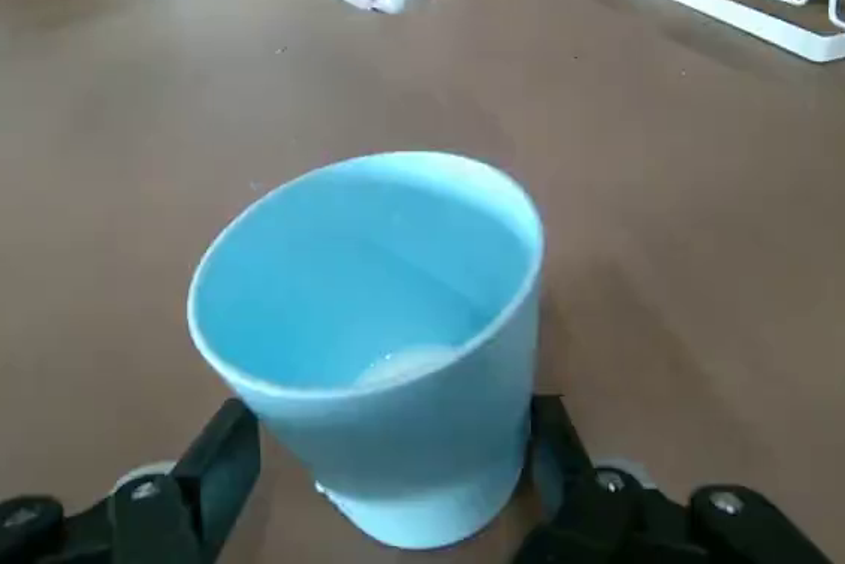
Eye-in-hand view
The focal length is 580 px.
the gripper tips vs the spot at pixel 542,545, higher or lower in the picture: higher
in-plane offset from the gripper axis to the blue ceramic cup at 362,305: left 1.1 centimeters, then up 2.4 centimeters
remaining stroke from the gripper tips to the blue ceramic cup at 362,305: 1.7 centimeters
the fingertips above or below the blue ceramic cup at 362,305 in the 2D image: below
